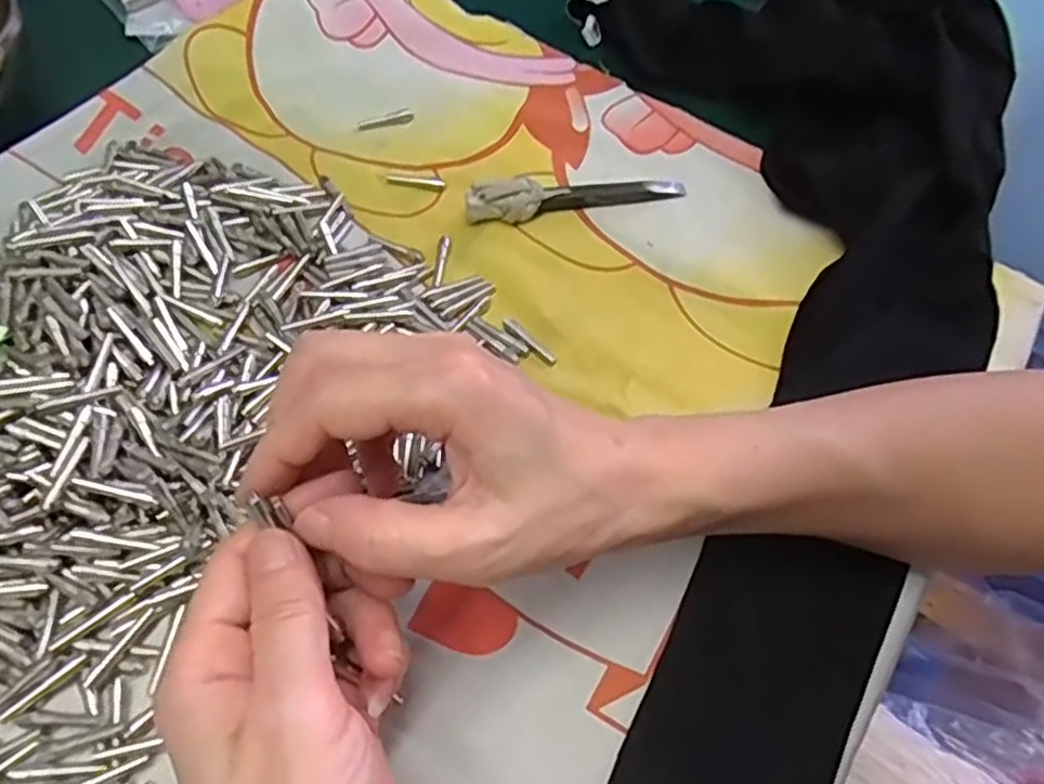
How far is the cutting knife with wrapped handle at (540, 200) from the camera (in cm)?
35.8
